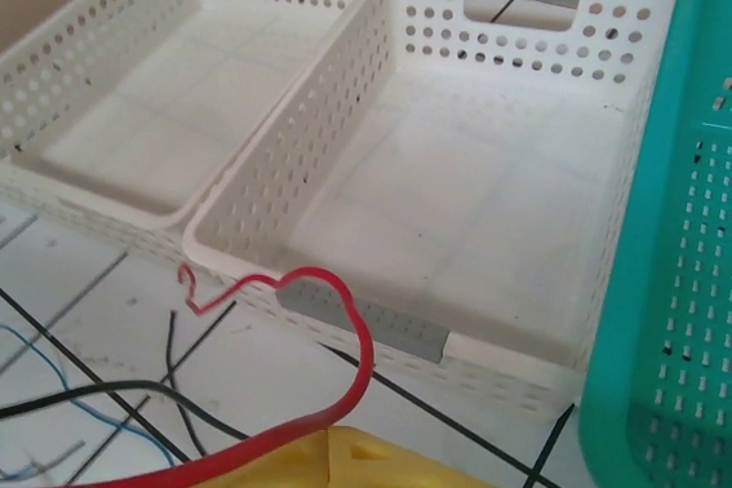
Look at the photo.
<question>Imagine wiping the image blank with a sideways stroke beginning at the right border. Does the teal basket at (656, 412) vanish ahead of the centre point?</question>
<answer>yes</answer>
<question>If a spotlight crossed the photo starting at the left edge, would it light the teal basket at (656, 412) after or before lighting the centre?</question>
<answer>after</answer>
